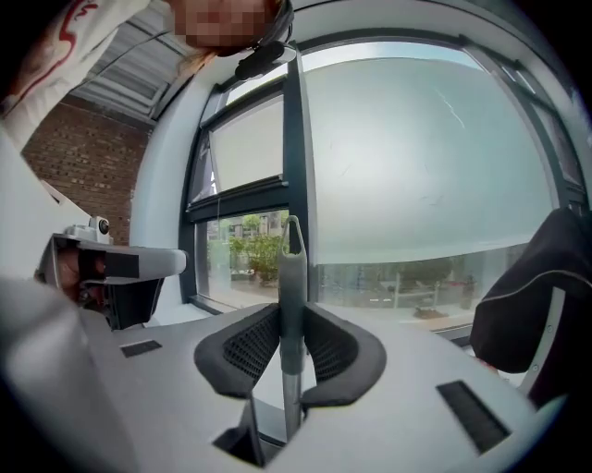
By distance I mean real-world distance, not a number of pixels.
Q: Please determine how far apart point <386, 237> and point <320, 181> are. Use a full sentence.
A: The 3D distance between point <386, 237> and point <320, 181> comes to 37.0 cm.
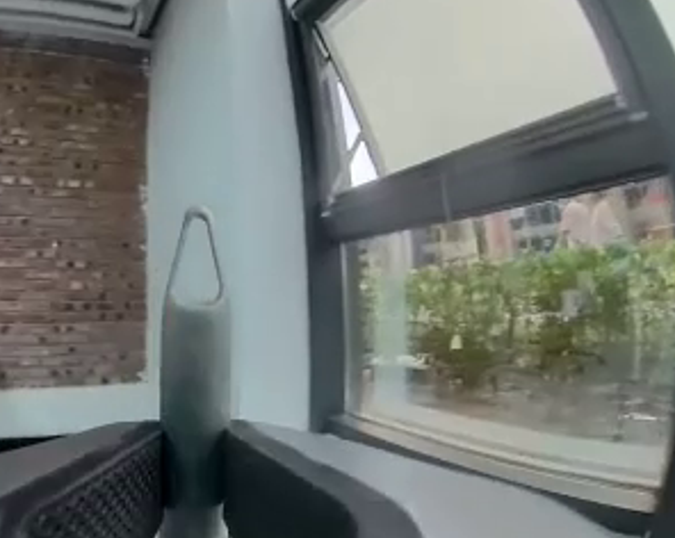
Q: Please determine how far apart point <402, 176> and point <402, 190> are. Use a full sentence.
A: The 3D distance between point <402, 176> and point <402, 190> comes to 3.4 cm.
